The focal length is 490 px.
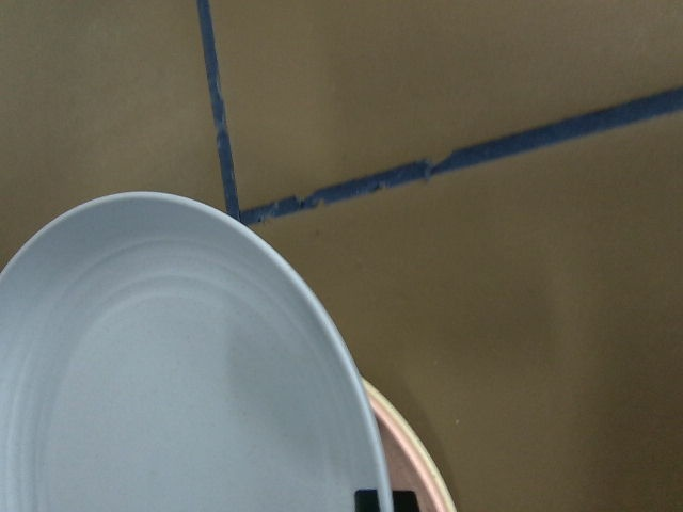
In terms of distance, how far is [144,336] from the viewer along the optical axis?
202 millimetres

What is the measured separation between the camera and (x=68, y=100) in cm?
38.5

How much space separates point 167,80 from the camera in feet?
1.104

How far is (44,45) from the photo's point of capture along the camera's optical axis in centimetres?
40.3

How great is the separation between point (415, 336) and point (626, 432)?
9.9 cm

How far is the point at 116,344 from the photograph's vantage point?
0.207 metres

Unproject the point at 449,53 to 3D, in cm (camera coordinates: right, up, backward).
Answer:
(5.3, 10.0, -24.6)

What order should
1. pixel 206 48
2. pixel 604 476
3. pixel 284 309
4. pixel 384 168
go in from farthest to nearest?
pixel 206 48 > pixel 384 168 > pixel 604 476 > pixel 284 309

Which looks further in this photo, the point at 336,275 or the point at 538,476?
the point at 336,275

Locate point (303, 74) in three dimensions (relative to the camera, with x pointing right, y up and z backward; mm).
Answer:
(-23, 104, -285)

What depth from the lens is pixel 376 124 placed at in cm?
26.3

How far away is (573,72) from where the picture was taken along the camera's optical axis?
0.722 feet

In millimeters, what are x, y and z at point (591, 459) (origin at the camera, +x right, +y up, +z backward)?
(107, -88, -212)

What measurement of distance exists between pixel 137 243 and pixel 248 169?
4.66 inches

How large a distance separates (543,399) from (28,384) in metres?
0.231

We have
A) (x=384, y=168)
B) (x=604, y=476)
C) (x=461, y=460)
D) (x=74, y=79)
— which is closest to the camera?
(x=604, y=476)

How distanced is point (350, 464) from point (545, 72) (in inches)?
7.40

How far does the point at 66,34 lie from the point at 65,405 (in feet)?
1.025

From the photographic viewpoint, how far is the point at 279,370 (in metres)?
0.177

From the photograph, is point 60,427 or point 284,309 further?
point 60,427

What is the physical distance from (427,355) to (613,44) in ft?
0.538

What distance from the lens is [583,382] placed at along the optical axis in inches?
8.45

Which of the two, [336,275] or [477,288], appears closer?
[477,288]
